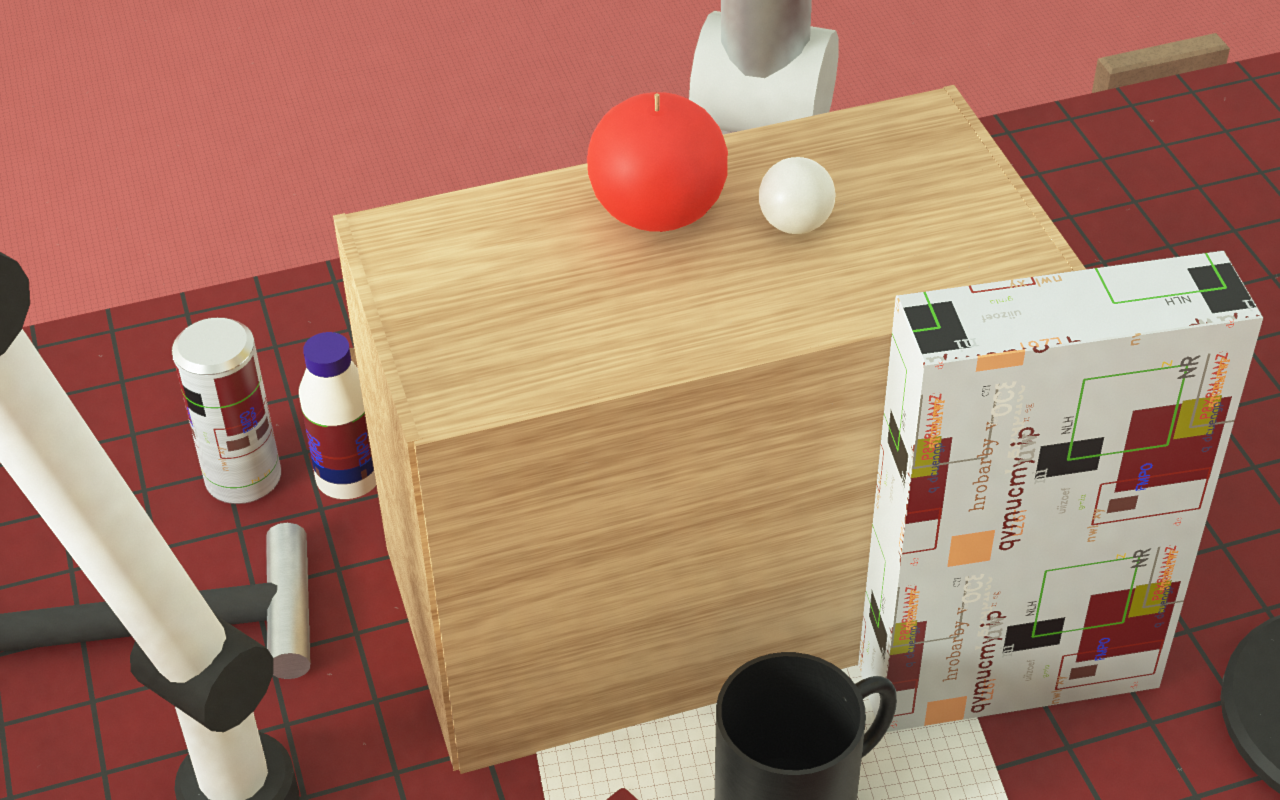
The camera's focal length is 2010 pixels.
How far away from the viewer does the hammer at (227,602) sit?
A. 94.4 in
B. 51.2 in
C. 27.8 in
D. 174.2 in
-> B
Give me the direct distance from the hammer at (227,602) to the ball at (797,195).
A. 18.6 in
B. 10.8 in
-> A
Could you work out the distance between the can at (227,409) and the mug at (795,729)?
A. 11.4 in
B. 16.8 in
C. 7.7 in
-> B
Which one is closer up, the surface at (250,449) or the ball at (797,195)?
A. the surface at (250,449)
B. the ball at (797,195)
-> B
